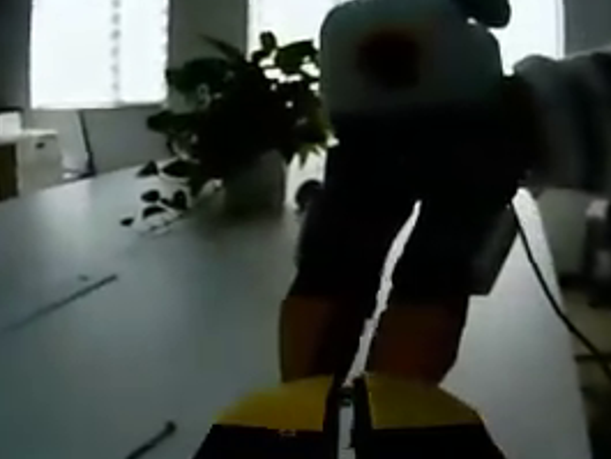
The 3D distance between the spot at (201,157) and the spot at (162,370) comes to 22 inches.
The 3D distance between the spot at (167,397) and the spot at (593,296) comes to 53 inches.
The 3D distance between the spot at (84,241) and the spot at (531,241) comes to 29 inches.
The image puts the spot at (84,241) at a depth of 31 inches.
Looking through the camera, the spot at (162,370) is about 17 inches away.
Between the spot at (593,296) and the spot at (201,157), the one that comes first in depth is the spot at (201,157).
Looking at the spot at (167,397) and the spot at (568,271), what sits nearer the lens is the spot at (167,397).
